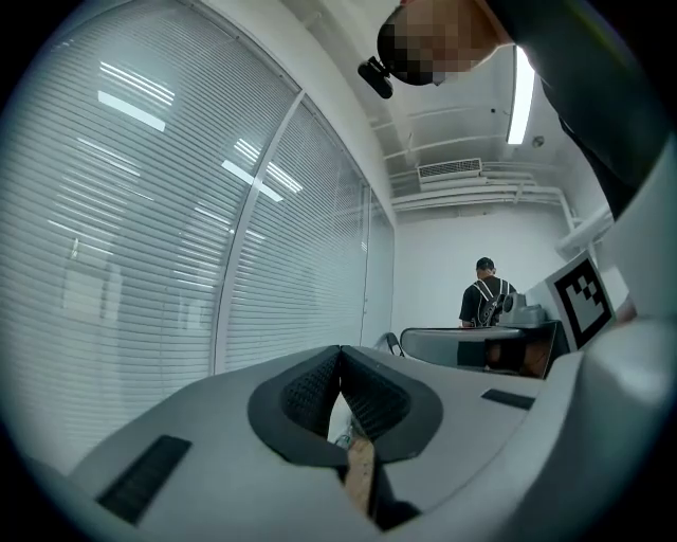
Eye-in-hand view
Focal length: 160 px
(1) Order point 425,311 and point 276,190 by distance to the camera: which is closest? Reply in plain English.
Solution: Point 276,190 is closest.
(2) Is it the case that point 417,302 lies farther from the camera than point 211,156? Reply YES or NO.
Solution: YES
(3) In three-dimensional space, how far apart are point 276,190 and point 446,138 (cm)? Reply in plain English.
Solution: 249.8 centimeters or so.
